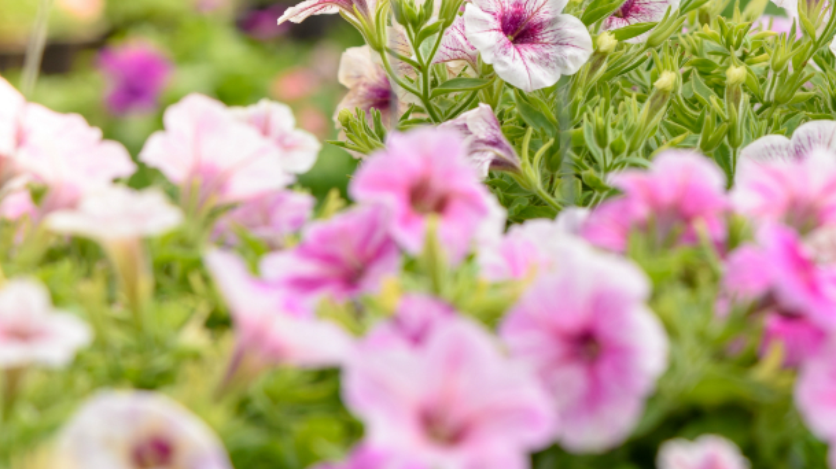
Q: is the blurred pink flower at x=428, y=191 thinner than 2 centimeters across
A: No.
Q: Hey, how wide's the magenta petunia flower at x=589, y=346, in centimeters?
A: roughly 6.5 centimeters
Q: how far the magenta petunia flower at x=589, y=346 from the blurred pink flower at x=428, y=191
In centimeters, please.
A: roughly 9.3 centimeters
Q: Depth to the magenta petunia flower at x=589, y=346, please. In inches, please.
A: The camera is 25.9 inches from the magenta petunia flower at x=589, y=346.
